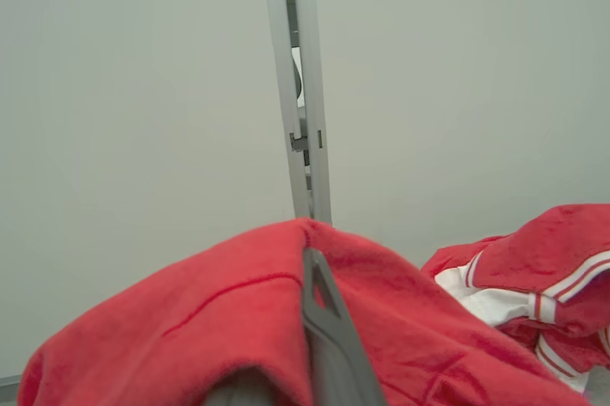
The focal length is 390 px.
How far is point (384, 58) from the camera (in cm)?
71.1
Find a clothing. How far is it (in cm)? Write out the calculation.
Location: (567, 283)
Opposite edges: (529, 222), (586, 379)
Apparent size = sqrt((586 - 529)^2 + (379 - 222)^2) = 167 px
Physical size ≈ 11.9 cm
Distance = focal length * physical size / apparent size = 390 * 11.9 / 167 = 27.8 cm
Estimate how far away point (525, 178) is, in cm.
83.9
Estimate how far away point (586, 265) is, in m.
0.256
